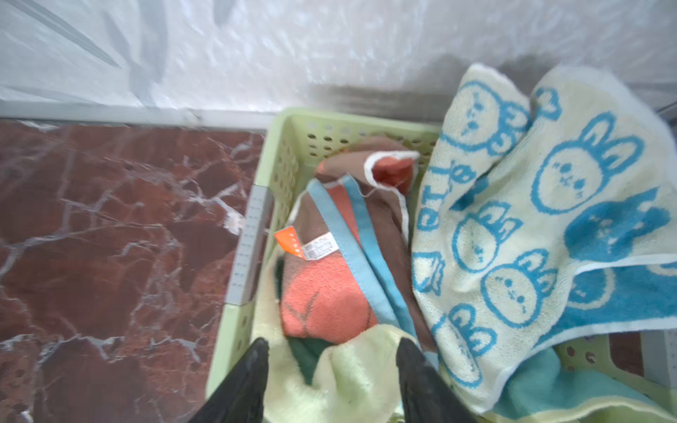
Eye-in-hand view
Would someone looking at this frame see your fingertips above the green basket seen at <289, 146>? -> No.
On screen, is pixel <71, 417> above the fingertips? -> No.
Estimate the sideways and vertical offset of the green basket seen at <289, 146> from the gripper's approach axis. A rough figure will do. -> 0.03 m left, 0.04 m up.
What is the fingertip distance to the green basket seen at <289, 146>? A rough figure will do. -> Approx. 0.15 m.
